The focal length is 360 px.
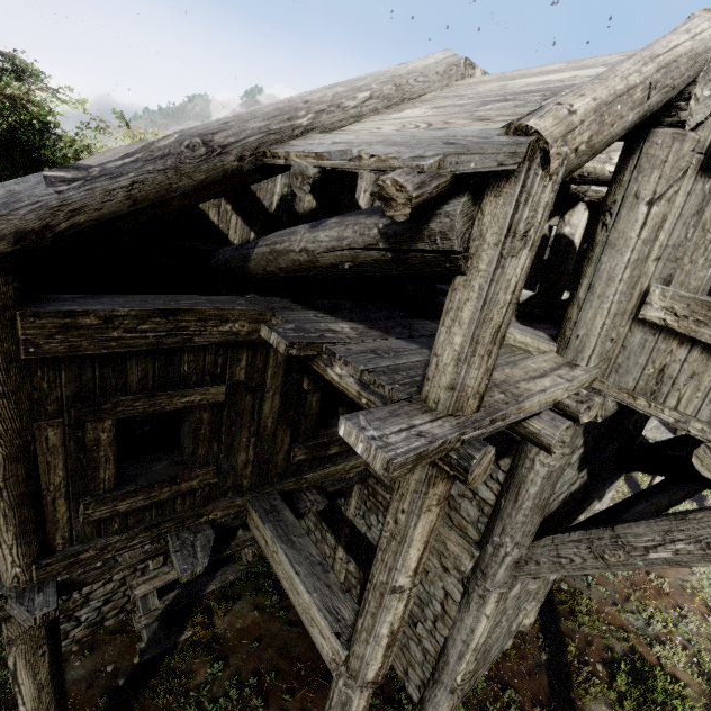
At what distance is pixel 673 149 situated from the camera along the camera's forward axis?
9.76ft

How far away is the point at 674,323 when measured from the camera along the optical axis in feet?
10.4

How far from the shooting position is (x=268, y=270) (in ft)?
12.7

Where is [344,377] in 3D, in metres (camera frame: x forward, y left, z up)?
(3.07, 0.09, -0.19)

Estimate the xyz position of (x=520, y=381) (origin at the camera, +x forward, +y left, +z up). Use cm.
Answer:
(305, -140, -22)

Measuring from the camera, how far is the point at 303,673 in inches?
249

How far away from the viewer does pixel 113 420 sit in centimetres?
346

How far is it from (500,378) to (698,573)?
34.6 feet

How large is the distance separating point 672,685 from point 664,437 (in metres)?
6.38

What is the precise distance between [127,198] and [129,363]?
1.48m

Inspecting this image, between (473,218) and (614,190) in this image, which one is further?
(614,190)

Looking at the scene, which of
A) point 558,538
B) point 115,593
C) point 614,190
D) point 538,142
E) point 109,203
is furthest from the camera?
point 115,593

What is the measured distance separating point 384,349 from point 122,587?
7333mm

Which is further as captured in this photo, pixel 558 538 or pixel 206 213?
pixel 206 213

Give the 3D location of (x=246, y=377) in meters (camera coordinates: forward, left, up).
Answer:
(4.23, 1.28, -0.26)

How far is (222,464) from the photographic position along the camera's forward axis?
14.8 ft

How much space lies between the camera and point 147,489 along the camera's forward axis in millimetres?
3993

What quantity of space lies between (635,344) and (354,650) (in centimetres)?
392

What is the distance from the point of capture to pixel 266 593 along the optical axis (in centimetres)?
743

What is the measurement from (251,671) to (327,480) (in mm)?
3862

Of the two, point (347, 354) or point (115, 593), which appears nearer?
point (347, 354)

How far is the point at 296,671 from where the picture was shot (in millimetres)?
6372

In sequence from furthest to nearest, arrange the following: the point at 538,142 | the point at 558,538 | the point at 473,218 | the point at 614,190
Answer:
the point at 558,538 → the point at 614,190 → the point at 473,218 → the point at 538,142
